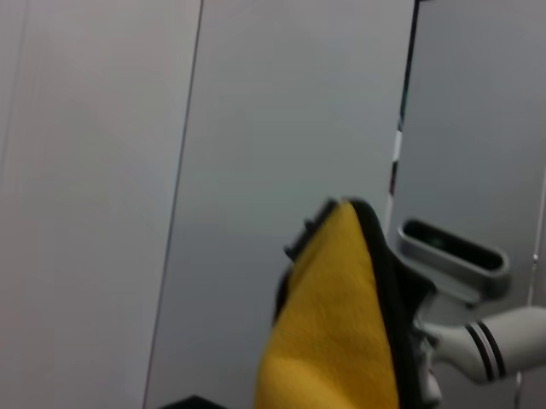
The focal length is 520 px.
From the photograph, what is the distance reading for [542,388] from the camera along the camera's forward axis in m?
1.247

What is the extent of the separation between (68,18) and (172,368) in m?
0.570

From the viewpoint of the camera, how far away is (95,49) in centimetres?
71.7

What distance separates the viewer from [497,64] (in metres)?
1.376

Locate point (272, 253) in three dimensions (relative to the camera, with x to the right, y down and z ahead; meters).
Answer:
(0.009, 0.081, 0.894)

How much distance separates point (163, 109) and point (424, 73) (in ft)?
2.695

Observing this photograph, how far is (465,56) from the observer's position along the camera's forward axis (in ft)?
4.560

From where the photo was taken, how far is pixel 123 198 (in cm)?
79.2

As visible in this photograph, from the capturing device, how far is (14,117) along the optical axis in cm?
60.8

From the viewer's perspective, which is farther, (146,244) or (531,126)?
(531,126)

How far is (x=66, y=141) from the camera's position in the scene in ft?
2.238

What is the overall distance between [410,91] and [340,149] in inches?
23.55

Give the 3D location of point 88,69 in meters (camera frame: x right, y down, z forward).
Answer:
(-0.241, -0.186, 0.708)

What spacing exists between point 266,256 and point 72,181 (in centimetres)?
34.8

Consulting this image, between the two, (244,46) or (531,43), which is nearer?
(244,46)

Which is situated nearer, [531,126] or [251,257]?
[251,257]

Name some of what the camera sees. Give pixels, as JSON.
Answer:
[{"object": "towel", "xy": [333, 332]}]

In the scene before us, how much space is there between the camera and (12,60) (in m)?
0.599
